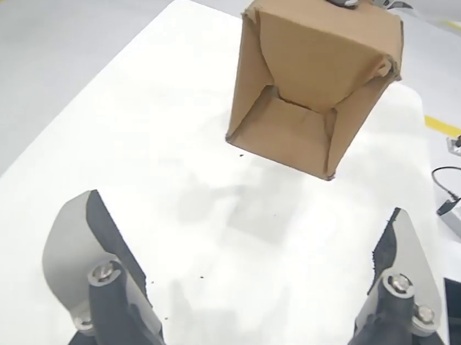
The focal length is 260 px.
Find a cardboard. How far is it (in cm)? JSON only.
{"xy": [317, 63], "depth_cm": 12.4}
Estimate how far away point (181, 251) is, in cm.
30.8
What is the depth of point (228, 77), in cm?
47.3
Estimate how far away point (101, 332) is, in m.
0.06
